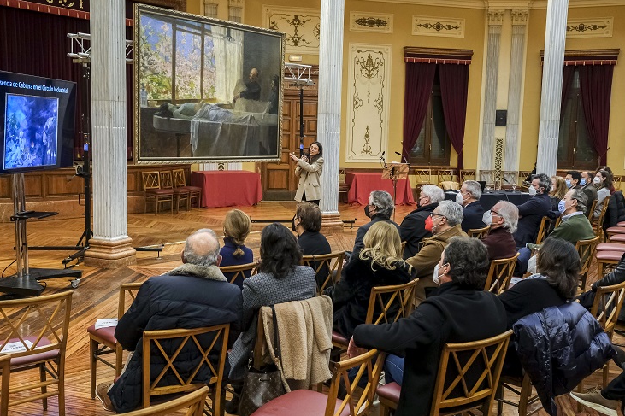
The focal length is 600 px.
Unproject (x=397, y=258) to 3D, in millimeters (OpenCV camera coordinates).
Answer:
(496, 293, 3476)

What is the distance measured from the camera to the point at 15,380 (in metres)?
3.78

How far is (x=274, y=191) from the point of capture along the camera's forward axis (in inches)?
507

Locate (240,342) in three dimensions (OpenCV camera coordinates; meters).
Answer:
(-0.37, 0.69, 3.09)

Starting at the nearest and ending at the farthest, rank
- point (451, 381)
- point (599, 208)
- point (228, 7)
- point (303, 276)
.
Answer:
point (451, 381)
point (303, 276)
point (599, 208)
point (228, 7)

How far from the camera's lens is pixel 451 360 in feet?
8.43

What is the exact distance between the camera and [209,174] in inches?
448

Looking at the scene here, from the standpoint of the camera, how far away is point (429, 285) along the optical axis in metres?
4.24

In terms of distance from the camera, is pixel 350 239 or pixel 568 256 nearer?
pixel 568 256

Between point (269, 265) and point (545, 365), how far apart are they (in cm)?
139

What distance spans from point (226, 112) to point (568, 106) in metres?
8.56

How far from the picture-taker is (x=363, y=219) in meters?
10.6

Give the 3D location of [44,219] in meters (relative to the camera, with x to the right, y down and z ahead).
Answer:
(-4.40, 0.18, 9.80)

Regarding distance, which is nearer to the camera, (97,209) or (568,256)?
(568,256)

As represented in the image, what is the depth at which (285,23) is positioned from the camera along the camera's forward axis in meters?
12.6

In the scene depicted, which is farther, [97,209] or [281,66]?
[281,66]

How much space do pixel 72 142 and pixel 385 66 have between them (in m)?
8.54

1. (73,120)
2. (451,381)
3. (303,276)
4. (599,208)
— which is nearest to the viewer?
(451,381)

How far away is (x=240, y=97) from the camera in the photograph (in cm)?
877

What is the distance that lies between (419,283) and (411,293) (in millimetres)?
750

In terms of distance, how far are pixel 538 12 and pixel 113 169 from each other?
415 inches

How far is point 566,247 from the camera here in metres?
2.98

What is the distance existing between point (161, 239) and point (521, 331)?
620 centimetres
